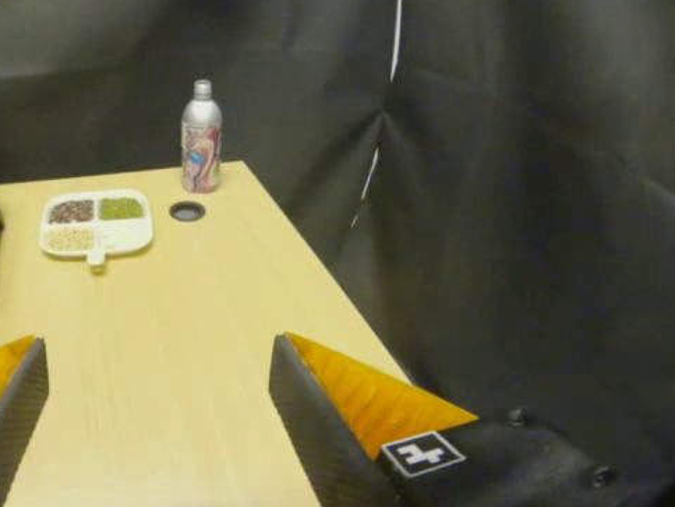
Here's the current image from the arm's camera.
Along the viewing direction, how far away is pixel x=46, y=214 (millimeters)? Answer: 535
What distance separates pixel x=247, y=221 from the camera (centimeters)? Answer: 64.2
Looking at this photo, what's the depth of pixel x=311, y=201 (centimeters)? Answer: 102.1
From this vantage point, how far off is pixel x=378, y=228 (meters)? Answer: 1.099
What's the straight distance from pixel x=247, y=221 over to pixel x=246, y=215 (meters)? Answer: 0.015
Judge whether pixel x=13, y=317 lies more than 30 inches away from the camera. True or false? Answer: False.
